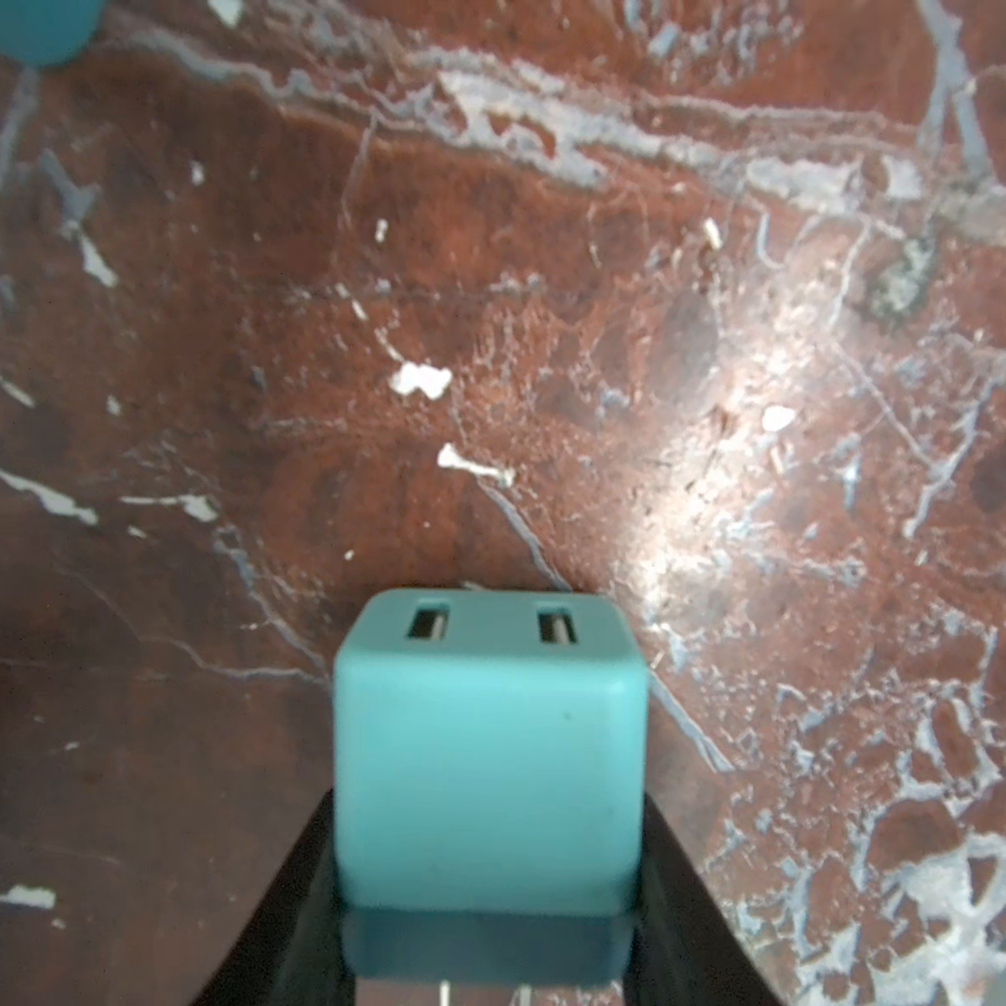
Can you tell how far the teal cube adapter at pixel (488,686) is from the camera? Answer in cm. Roughly is fine. -> 7 centimetres.
width of the teal cube adapter at pixel (488,686)? Answer in cm. Roughly is fine. -> 4 centimetres.
